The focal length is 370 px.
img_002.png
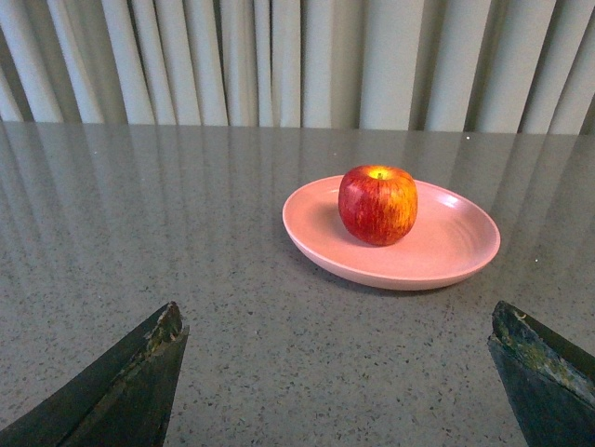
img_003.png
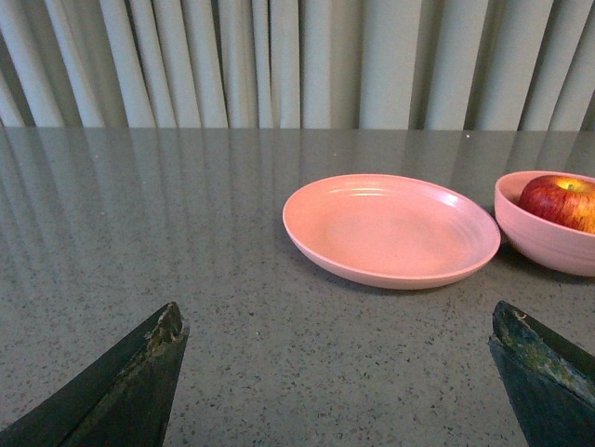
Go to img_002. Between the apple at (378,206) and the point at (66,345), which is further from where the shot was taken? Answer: The apple at (378,206)
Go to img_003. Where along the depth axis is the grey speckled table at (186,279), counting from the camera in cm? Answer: 30.5 centimetres
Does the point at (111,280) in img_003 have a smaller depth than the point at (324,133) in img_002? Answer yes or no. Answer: Yes
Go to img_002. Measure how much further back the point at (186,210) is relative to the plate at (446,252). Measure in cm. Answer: 7.6 centimetres
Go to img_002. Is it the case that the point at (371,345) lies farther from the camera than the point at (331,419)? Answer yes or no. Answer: Yes
